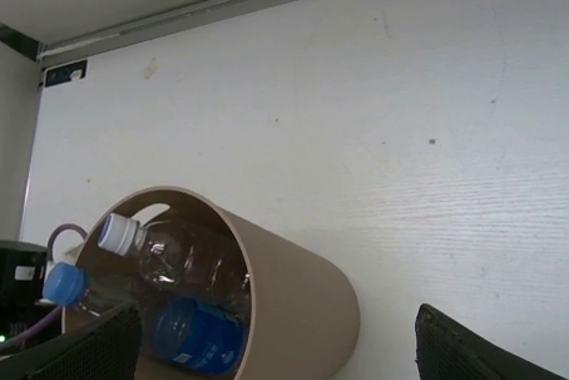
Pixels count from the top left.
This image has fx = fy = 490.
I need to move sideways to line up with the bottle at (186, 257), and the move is 8.8 cm left.
